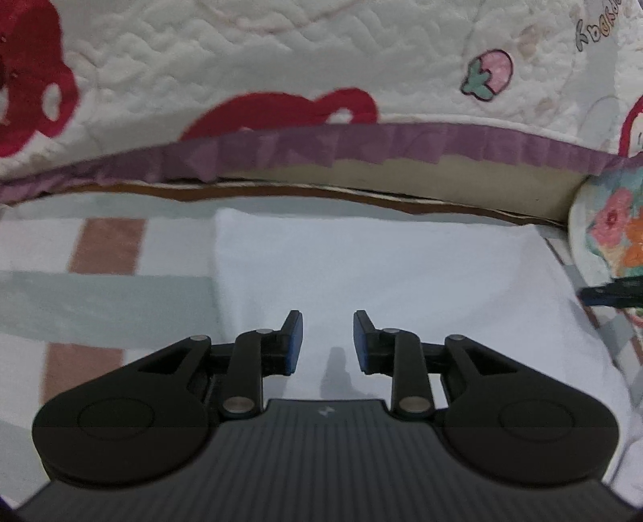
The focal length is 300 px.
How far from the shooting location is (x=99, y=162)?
24.2 centimetres

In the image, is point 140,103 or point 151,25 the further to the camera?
point 140,103

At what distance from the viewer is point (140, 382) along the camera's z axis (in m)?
0.062

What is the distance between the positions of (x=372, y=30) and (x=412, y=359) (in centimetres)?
26.1

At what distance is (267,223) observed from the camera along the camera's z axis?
27.5 cm

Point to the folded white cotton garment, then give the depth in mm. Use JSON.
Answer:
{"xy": [382, 273], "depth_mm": 261}

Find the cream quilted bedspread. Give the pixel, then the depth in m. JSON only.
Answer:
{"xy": [281, 52], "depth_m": 0.217}

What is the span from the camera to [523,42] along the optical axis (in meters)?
0.228

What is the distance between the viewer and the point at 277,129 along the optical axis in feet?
0.891

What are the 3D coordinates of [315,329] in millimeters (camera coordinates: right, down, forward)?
(-7, 56, 210)

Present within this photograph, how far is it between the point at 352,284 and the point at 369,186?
0.148 metres

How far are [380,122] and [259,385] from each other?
280mm

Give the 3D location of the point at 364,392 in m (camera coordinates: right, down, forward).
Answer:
(0.026, 0.095, 0.184)

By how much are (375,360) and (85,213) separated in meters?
0.289

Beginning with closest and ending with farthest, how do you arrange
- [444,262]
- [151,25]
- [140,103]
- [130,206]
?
[151,25]
[140,103]
[130,206]
[444,262]

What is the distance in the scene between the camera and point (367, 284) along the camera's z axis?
248mm

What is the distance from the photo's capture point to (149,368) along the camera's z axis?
2.81 inches

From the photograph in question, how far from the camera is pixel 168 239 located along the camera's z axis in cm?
23.7

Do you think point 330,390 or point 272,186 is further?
point 272,186
